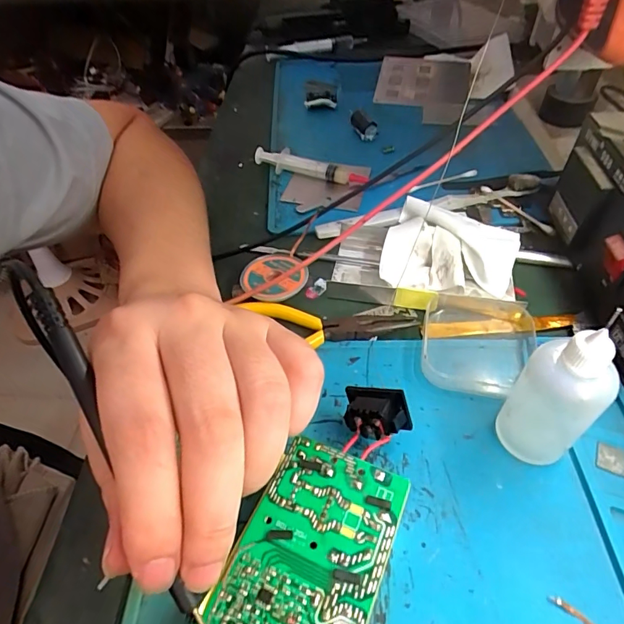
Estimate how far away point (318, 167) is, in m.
0.389
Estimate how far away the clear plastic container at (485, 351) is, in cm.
26.2
